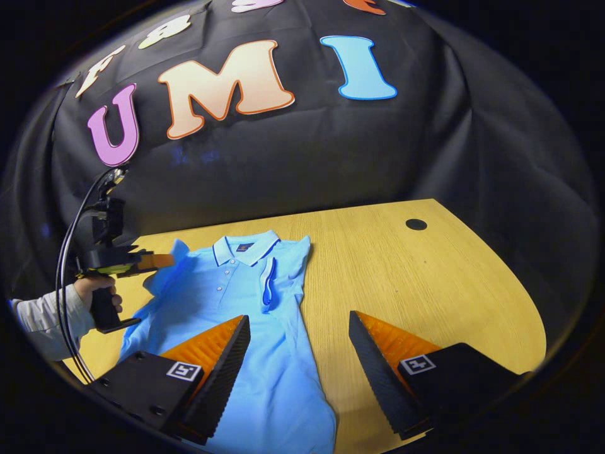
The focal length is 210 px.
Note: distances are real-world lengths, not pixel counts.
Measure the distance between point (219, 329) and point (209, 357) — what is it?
0.112ft

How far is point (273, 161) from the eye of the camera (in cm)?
49.9

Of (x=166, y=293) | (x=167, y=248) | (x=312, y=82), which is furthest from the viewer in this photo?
(x=167, y=248)

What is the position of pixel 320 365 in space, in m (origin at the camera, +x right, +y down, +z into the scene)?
(0.024, 0.201, 0.200)

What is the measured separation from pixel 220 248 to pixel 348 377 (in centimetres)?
41.5

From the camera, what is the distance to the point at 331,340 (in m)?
0.23

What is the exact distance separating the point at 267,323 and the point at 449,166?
73.6cm

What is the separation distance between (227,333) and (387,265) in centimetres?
31.6

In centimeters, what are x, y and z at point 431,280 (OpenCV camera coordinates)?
(22.6, 10.5, 28.8)

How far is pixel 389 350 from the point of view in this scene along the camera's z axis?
3.23 inches

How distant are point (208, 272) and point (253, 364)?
25.2 cm

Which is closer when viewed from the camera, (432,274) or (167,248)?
(432,274)

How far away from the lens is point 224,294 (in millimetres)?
329

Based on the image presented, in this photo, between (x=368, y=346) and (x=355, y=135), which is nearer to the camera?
(x=368, y=346)

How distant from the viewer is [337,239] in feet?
1.45

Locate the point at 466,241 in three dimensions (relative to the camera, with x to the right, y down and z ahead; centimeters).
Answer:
(37.9, 3.4, 35.1)

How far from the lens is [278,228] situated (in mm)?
524

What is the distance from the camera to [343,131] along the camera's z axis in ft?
1.51

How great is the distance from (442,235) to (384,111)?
1.280ft

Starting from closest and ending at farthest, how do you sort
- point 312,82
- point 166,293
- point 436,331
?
point 436,331 < point 166,293 < point 312,82

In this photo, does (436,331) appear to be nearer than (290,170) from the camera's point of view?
Yes

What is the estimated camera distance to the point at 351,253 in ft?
1.29

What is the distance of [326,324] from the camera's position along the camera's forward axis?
258mm
